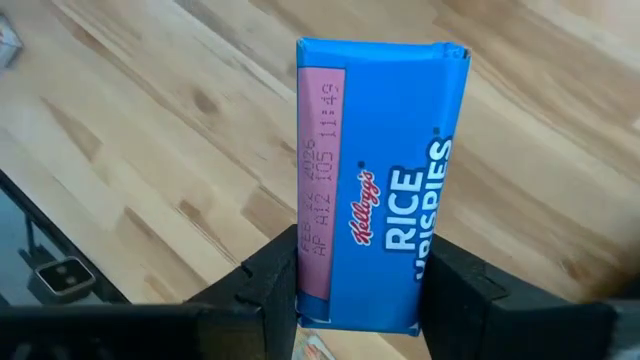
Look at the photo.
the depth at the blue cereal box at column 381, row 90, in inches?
2.8 inches

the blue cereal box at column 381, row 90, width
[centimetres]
3.4 centimetres

